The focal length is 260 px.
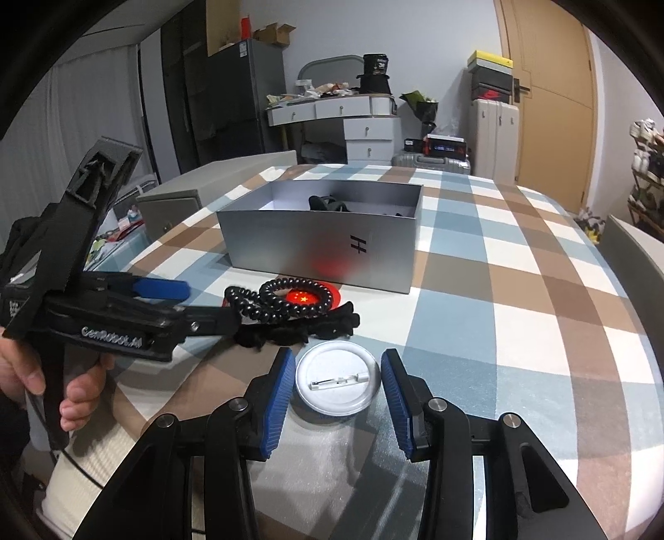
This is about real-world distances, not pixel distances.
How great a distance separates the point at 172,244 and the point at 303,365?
0.332 meters

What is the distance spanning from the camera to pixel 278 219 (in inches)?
7.78

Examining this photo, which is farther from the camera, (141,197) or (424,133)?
(424,133)

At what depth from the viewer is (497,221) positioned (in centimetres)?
30.5

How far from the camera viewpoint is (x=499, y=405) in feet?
0.379

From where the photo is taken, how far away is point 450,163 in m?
1.193

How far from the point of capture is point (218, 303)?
209 millimetres

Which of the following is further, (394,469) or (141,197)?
(141,197)

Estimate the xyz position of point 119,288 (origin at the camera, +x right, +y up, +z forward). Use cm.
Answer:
(-16.8, 0.0, 14.2)

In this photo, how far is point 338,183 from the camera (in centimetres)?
25.8

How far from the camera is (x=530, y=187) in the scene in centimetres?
158.0

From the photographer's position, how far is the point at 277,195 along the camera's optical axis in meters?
0.291

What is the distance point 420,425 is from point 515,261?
237 mm

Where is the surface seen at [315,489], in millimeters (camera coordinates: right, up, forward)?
(-12, -95, 93)

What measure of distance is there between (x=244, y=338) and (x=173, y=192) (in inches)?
19.99

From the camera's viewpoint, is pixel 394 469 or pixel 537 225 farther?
pixel 537 225

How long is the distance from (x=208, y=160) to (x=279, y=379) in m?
2.699
